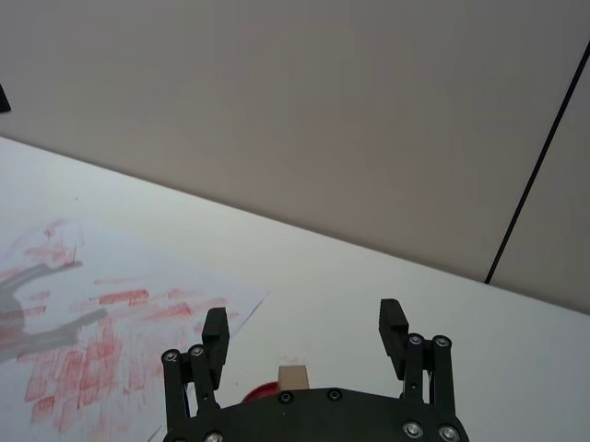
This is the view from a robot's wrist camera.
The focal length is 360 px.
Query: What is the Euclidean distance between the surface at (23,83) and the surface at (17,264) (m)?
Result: Close to 0.352m.
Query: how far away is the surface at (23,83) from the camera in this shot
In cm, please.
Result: About 55.0cm.
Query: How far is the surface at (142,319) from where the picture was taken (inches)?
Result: That's 12.1in.
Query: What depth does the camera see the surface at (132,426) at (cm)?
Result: 23.2cm, roughly.
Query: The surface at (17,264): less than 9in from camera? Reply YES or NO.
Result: NO.
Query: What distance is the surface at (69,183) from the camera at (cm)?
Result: It's about 50.0cm away.
